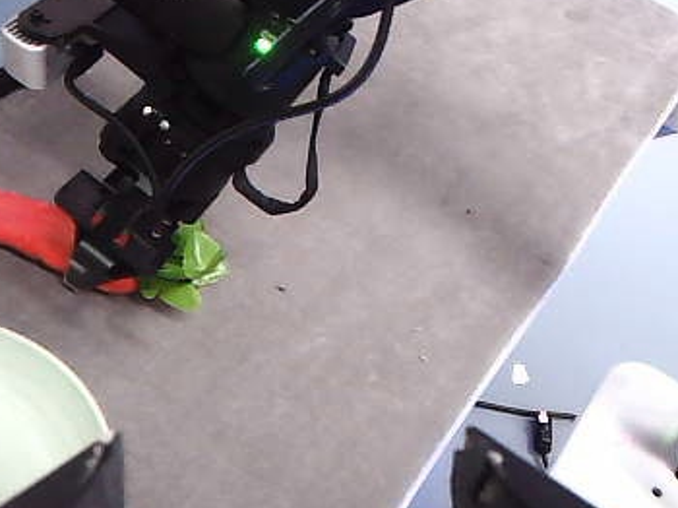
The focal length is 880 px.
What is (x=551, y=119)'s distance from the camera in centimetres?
67.9

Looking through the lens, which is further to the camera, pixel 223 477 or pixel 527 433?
pixel 527 433

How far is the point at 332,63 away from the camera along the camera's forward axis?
38.2cm

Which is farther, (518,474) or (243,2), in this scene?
(243,2)

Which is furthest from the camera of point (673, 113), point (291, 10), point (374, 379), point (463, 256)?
point (673, 113)

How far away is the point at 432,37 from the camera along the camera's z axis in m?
0.714

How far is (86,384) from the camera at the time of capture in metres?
0.451

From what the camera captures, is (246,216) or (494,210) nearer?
(246,216)

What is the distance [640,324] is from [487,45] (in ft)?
3.212

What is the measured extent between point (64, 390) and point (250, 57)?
0.187 m

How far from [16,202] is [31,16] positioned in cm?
13.8

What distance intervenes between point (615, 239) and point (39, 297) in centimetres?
139.4

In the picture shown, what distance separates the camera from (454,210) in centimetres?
59.4

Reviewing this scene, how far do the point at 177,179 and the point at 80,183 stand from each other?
0.062 meters

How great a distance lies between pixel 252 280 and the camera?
519 mm

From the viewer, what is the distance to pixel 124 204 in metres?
0.419

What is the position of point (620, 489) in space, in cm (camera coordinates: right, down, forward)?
(15.0, 12.6, 47.6)

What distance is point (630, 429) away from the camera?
0.504m

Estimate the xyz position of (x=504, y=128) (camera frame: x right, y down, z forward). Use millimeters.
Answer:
(122, -92, 660)

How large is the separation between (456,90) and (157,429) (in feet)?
1.199

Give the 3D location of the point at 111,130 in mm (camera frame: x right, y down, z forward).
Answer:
(-104, -57, 401)

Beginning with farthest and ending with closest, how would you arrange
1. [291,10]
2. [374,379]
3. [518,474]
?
[374,379] > [291,10] > [518,474]

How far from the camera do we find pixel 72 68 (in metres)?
0.403
